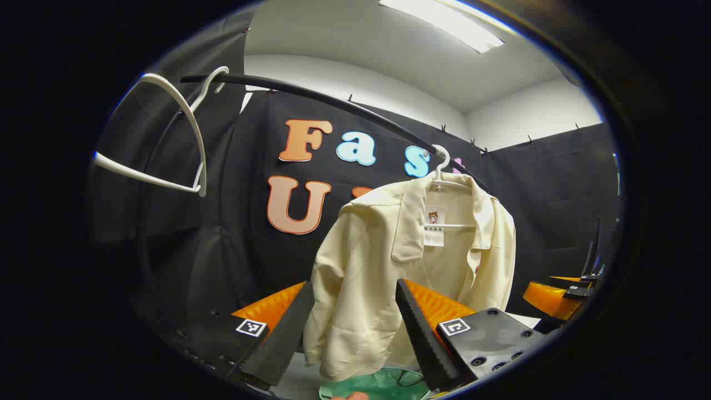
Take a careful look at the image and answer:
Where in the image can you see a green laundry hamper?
(378, 386)

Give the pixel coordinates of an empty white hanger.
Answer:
(197, 133)

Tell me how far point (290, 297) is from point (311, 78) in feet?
5.868

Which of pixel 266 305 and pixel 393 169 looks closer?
pixel 266 305

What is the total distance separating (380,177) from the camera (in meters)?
0.975

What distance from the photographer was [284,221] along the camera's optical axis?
85.7 cm

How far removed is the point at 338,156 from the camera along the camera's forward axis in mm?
943

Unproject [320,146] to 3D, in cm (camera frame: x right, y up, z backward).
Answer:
(-19.1, 35.9, -92.9)

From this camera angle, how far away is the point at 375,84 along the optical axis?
1.409 meters

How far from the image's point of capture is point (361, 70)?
138.8 centimetres

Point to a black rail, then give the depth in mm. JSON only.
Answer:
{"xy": [334, 99], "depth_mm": 209}

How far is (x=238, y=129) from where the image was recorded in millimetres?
794

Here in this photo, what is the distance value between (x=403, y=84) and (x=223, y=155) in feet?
6.322

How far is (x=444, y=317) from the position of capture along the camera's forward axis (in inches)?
2.98

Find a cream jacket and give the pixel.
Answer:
[389, 261]

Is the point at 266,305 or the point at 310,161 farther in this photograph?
the point at 310,161

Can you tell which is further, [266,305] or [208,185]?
[208,185]

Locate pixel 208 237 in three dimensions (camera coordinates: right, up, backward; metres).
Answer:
(-0.699, -0.185, -0.615)

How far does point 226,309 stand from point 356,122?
56.03 inches

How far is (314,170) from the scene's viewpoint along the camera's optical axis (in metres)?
0.910

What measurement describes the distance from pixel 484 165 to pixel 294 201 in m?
1.285
